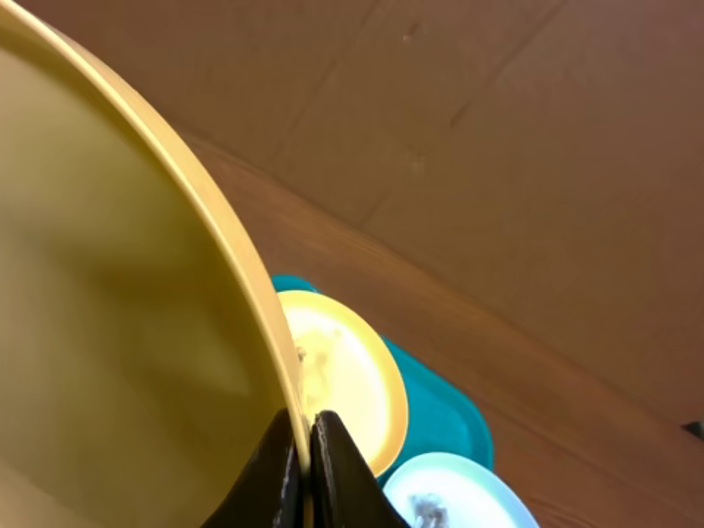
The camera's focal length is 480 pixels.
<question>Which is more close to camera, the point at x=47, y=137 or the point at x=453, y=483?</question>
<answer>the point at x=47, y=137</answer>
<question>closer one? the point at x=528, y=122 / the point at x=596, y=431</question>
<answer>the point at x=528, y=122</answer>
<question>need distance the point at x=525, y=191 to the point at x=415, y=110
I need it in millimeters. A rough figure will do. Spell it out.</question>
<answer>one hundred sixty-six millimetres</answer>
